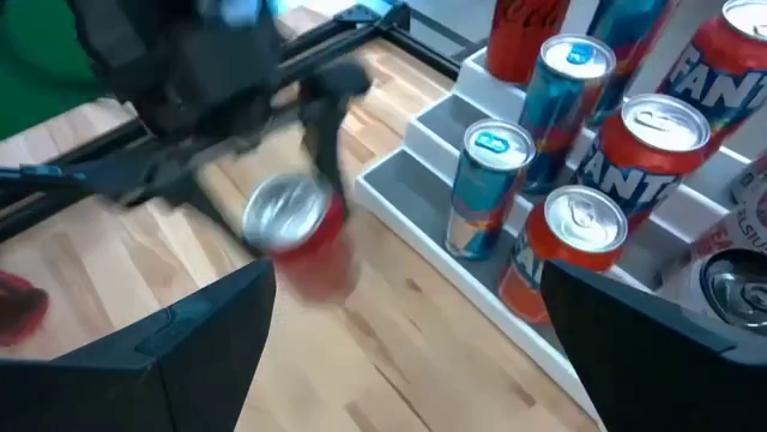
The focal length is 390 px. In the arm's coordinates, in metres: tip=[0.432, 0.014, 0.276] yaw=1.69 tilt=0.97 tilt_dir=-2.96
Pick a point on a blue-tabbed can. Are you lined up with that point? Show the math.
Blue-tabbed can: at (499, 145)
Spot straight below the gripper: (427, 420)
Error right in the image: about 0.064 m
Error up in the image: about 0.156 m
Image right, in the arm's axes = (cos(yaw), sin(yaw)) = (cos(1.69), sin(1.69)) = (-0.119, 0.993)
Image up, in the arm's axes = (-sin(yaw), cos(yaw)) = (-0.993, -0.119)
Move = error right * image right + error up * image up = 0.064 * (-0.119, 0.993) + 0.156 * (-0.993, -0.119) = (-0.163, 0.045) m
New position = tip + move = (0.432, 0.014) + (-0.163, 0.045) = (0.269, 0.059) m
Length of the move = sqrt((-0.163)^2 + 0.045^2) = 0.169 m
Lined up (within 0.02 m)? 0.169 >= 0.02, so no
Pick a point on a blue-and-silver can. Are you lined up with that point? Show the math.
Blue-and-silver can: at (629, 22)
Spot straight below the gripper: (427, 420)
Error right in the image: about 0.167 m
Error up in the image: about 0.234 m
Image right, in the arm's axes = (cos(yaw), sin(yaw)) = (cos(1.69), sin(1.69)) = (-0.119, 0.993)
Image up, in the arm's axes = (-sin(yaw), cos(yaw)) = (-0.993, -0.119)
Move = error right * image right + error up * image up = 0.167 * (-0.119, 0.993) + 0.234 * (-0.993, -0.119) = (-0.252, 0.138) m
New position = tip + move = (0.432, 0.014) + (-0.252, 0.138) = (0.180, 0.152) m
Length of the move = sqrt((-0.252)^2 + 0.138^2) = 0.287 m
Lined up (within 0.02 m)? 0.287 >= 0.02, so no
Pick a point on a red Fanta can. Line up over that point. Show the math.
Red Fanta can: at (714, 78)
Spot straight below the gripper: (427, 420)
Error right in the image: about 0.209 m
Error up in the image: about 0.179 m
Image right, in the arm's axes = (cos(yaw), sin(yaw)) = (cos(1.69), sin(1.69)) = (-0.119, 0.993)
Image up, in the arm's axes = (-sin(yaw), cos(yaw)) = (-0.993, -0.119)
Move = error right * image right + error up * image up = 0.209 * (-0.119, 0.993) + 0.179 * (-0.993, -0.119) = (-0.203, 0.186) m
New position = tip + move = (0.432, 0.014) + (-0.203, 0.186) = (0.229, 0.200) m
Length of the move = sqrt((-0.203)^2 + 0.186^2) = 0.275 m
Lined up before the move (within 0.02 m)? 0.275 >= 0.02, so no
